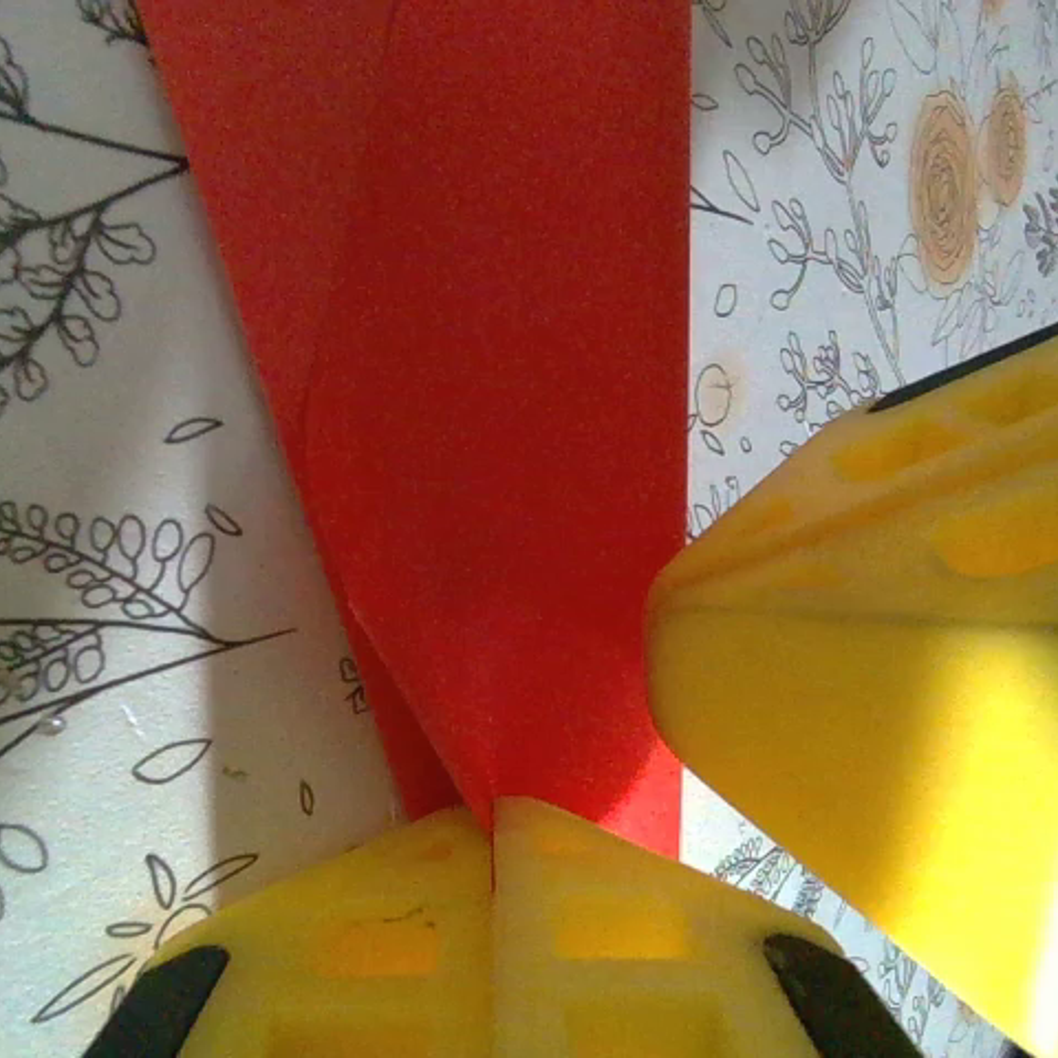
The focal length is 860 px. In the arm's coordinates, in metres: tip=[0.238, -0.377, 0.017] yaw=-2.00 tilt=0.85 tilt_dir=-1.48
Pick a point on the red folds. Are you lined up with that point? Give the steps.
Red folds: at (472, 375)
Spot straight below the gripper: (495, 844)
Gap right in the picture: about -0.005 m
Gap up in the picture: about 0.051 m
Picture right, in the arm's axes = (cos(yaw), sin(yaw)) = (cos(-2.00), sin(-2.00)) = (-0.416, -0.909)
Picture up, in the arm's axes = (-sin(yaw), cos(yaw)) = (0.909, -0.416)
Move = gap right * picture right + gap up * picture up = -0.005 * (-0.416, -0.909) + 0.051 * (0.909, -0.416) = (0.048, -0.017) m
Target = tip + move = (0.238, -0.377) + (0.048, -0.017) = (0.286, -0.394) m
Distance to move = sqrt(0.048^2 + (-0.017)^2) = 0.051 m
Lined up (within 0.02 m)? 0.051 >= 0.02, so no
